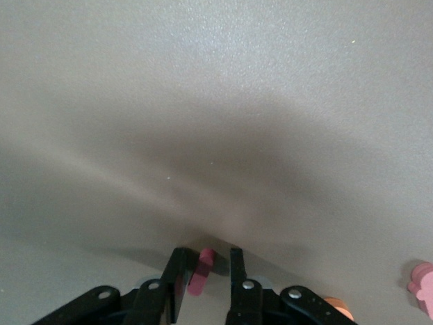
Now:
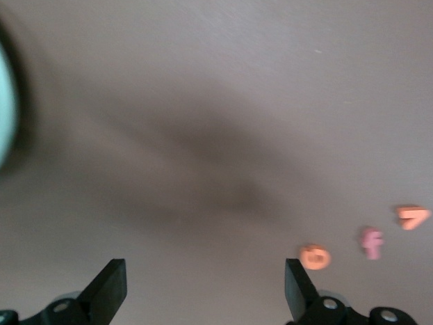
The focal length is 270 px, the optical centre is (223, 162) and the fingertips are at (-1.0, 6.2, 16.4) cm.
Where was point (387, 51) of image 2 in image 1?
out of view
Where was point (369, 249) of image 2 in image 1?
[427, 302]
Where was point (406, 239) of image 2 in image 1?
out of view
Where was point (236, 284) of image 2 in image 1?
out of view
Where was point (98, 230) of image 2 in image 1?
out of view
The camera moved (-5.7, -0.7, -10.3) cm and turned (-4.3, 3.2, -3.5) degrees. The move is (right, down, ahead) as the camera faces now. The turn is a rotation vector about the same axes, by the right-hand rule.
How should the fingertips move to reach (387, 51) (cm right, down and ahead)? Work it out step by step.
Same point in image 1: out of view, so can't triangulate
Depth ≈ 21.4 cm
Right of the camera ≈ 13.2 cm
Down from the camera ≈ -8.9 cm
Offset = (right, down, depth) − fingertips = (13.2, -8.9, 21.4) − (-1.0, 6.2, 16.4) = (14.2, -15.1, 5.0) cm
Between the fingers? no
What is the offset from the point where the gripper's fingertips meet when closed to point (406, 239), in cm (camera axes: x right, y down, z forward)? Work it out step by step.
Same point in image 1: out of view, so can't triangulate
Depth ≈ 27.0 cm
Right of the camera ≈ 18.5 cm
Down from the camera ≈ 7.7 cm
Offset = (right, down, depth) − fingertips = (18.5, 7.7, 27.0) − (-1.0, 6.2, 16.4) = (19.5, 1.5, 10.6) cm
Between the fingers? no
